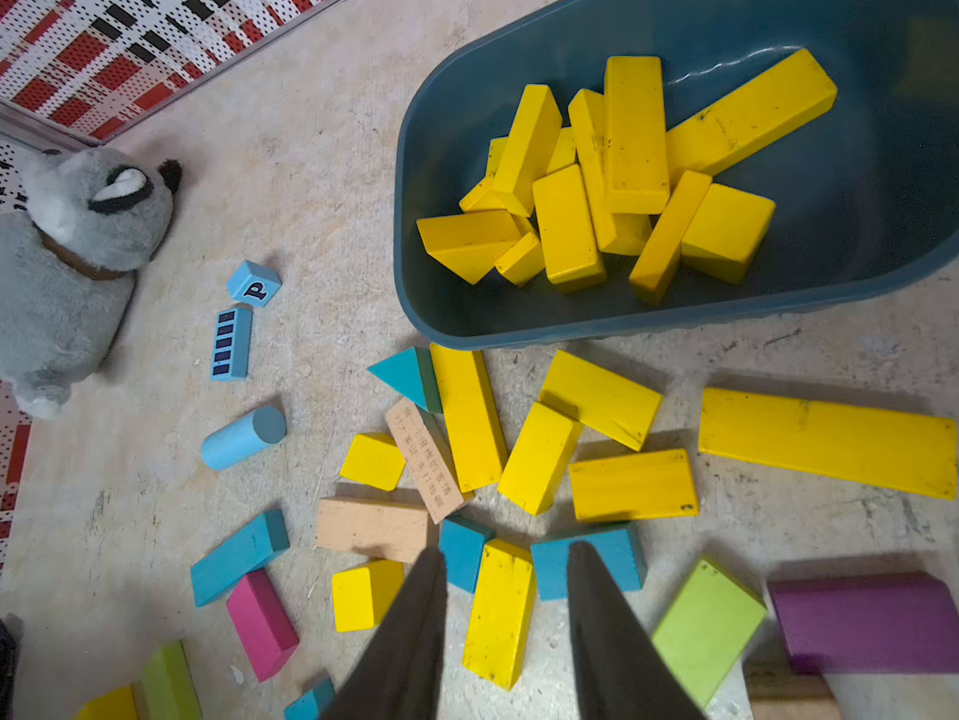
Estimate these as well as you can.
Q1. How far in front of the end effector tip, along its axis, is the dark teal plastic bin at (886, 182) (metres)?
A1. 0.140

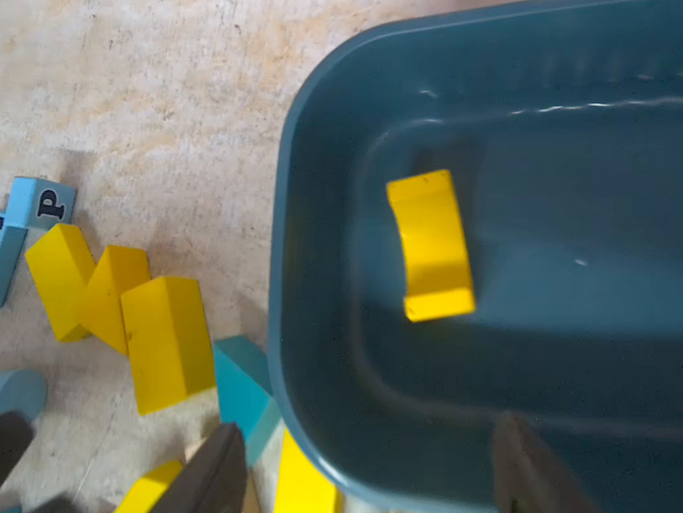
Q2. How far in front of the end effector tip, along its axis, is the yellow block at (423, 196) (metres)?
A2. 0.111

